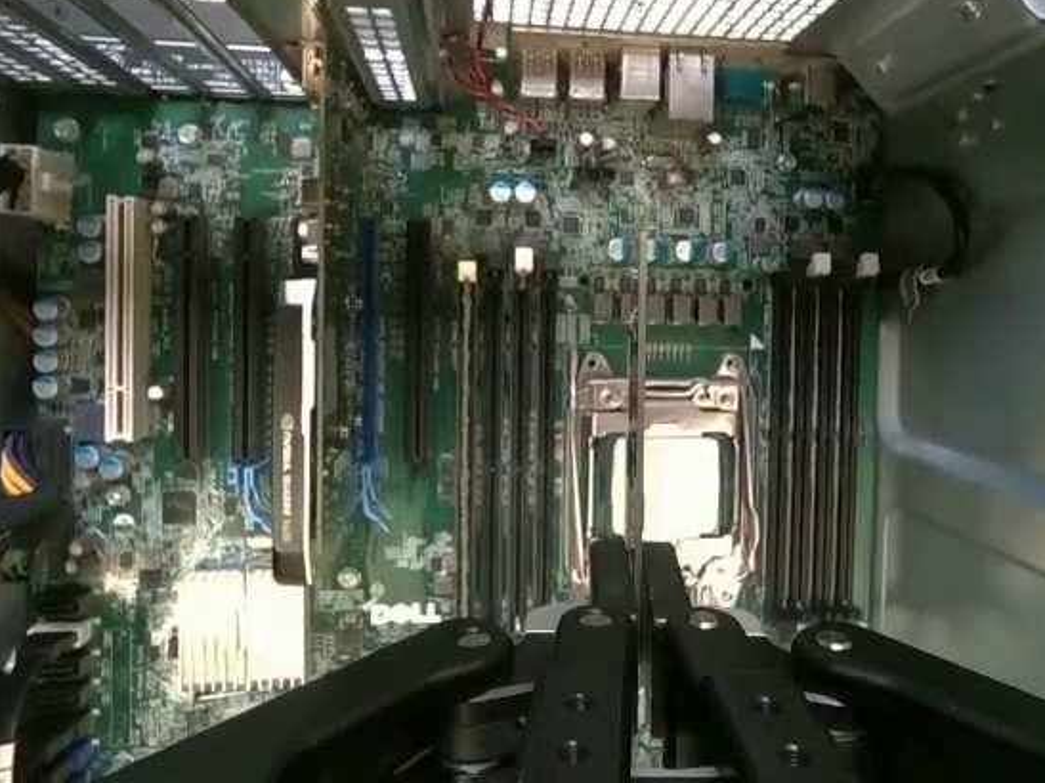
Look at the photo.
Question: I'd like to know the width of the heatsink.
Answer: about 4.5 cm

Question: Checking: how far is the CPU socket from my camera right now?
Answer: about 29.4 cm

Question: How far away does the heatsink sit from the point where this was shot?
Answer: about 27.2 cm

